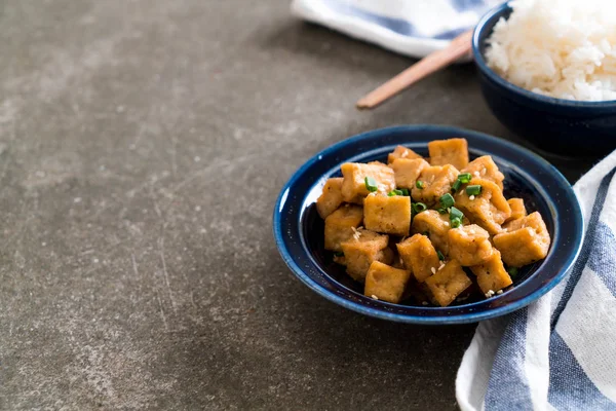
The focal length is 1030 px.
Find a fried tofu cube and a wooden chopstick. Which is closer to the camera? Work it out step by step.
Fried tofu cube: pixel (485, 206), depth ≈ 62.8 cm
Wooden chopstick: pixel (419, 71), depth ≈ 83.8 cm
Depths: 62.8 < 83.8
Closer: fried tofu cube
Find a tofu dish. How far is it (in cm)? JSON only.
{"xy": [429, 225], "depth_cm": 62.3}
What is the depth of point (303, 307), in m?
0.667
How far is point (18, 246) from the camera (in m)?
0.740
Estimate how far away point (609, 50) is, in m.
0.708
